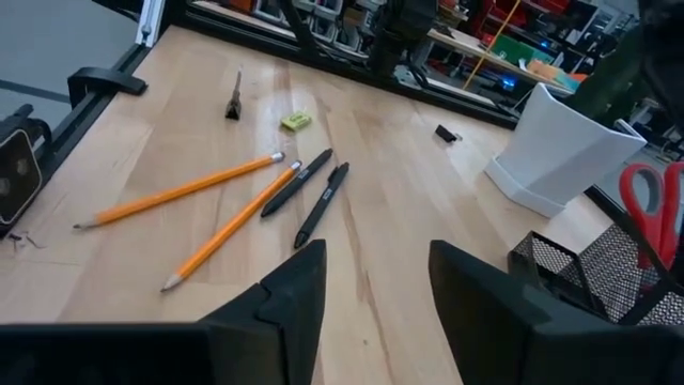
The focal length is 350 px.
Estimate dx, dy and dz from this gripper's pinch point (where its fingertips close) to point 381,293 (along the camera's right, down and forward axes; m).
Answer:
(0.018, 0.058, 0.158)

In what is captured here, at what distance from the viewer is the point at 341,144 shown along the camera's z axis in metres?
0.425

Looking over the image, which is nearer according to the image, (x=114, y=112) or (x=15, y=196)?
(x=15, y=196)

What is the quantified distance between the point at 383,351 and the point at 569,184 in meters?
0.360

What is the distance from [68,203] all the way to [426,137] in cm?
45.6

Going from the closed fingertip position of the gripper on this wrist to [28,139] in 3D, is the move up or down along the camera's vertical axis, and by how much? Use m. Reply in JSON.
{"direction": "up", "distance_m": 0.051}

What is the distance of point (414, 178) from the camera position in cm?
42.7

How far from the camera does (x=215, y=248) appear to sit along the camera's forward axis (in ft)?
0.790

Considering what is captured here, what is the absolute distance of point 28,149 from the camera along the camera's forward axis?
0.664ft

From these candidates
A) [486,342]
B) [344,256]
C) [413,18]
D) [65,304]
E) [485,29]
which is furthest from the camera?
[485,29]

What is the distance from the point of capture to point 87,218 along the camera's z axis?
0.223 metres

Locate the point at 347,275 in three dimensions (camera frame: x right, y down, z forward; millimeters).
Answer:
(3, 63, 269)

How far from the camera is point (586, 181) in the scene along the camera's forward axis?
43.7 centimetres

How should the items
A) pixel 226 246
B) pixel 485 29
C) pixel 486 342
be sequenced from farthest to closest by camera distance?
pixel 485 29 → pixel 226 246 → pixel 486 342

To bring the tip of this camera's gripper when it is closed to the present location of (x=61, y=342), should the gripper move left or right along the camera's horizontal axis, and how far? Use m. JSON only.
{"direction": "left", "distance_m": 0.040}

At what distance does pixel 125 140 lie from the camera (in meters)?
0.292

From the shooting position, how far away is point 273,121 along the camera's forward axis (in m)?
0.409

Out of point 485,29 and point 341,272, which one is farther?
point 485,29

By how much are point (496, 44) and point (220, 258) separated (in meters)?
2.632

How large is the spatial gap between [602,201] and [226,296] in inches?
25.06

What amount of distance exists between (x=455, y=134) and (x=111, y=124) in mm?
500

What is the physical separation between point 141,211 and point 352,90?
1.385 ft

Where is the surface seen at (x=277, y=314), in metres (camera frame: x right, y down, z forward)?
(-0.012, 0.021, 0.061)

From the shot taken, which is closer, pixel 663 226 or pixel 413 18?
pixel 663 226

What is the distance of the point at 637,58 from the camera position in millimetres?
382

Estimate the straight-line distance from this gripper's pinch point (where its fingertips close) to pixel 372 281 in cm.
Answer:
17.1

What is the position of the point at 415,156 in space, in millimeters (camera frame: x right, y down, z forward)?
(99, -52, 477)
